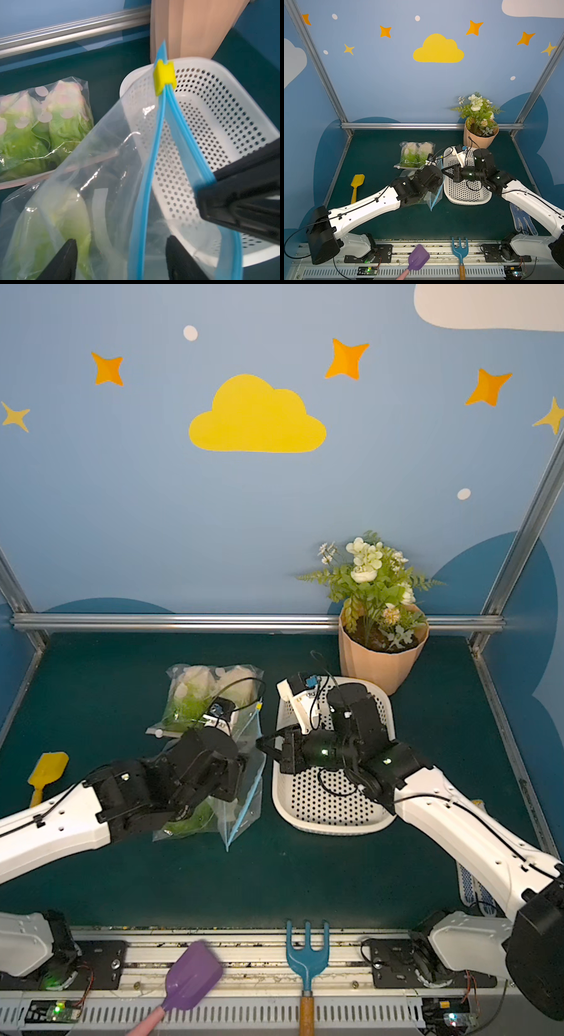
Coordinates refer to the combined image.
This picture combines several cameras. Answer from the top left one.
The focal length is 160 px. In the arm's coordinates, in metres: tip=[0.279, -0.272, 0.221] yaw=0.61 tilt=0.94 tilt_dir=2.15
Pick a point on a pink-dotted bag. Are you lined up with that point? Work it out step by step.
Pink-dotted bag: pixel (77, 84)
Where the gripper would land if lowered straight down: (115, 238)
Offset right in the image ~ -0.085 m
Offset up in the image ~ 0.272 m
Image right, in the arm's axes = (cos(yaw), sin(yaw)) = (cos(0.61), sin(0.61)) = (0.820, 0.573)
Image up, in the arm's axes = (-sin(yaw), cos(yaw)) = (-0.573, 0.820)
Move = offset right * image right + offset up * image up = -0.085 * (0.820, 0.573) + 0.272 * (-0.573, 0.820) = (-0.226, 0.174) m
Target = tip + move = (0.279, -0.272) + (-0.226, 0.174) = (0.053, -0.098) m
Distance to move = sqrt((-0.226)**2 + 0.174**2) = 0.285 m
Lined up (within 0.02 m)? 0.285 >= 0.02, so no
